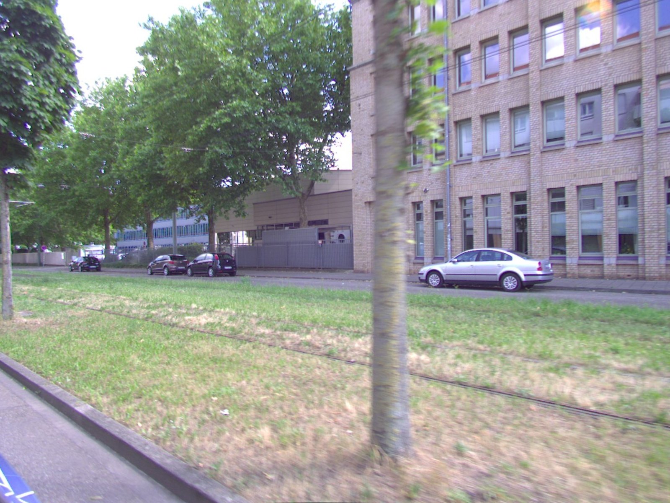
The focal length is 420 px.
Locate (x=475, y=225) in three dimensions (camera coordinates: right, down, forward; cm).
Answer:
(636, -116, 1922)

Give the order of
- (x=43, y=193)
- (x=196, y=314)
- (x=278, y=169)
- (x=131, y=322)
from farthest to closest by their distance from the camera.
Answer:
(x=43, y=193), (x=278, y=169), (x=196, y=314), (x=131, y=322)

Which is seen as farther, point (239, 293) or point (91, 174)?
point (91, 174)

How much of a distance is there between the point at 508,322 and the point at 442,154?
6.61 metres

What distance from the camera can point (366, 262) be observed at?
75.7ft

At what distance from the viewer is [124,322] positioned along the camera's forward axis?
8.79 metres

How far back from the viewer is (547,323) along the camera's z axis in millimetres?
7656

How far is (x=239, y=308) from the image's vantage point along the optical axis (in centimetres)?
1052

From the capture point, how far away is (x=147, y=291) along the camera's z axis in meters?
16.8

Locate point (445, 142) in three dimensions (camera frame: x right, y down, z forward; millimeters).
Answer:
(579, -555, 2215)

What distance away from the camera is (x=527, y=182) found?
17748mm

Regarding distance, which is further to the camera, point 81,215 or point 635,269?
point 81,215

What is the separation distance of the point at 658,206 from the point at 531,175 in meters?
28.2

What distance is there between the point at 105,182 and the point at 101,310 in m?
29.8

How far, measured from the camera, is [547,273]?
44.3ft

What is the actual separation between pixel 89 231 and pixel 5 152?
4911 centimetres

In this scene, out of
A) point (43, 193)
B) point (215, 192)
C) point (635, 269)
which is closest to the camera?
point (635, 269)

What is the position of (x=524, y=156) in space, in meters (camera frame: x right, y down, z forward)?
(7.98, -3.90, 17.83)

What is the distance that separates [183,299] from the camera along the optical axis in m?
12.8

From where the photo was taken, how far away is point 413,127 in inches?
89.4

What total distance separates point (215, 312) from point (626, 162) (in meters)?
15.4

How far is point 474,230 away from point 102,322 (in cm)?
1556

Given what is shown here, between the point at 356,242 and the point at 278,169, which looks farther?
the point at 278,169
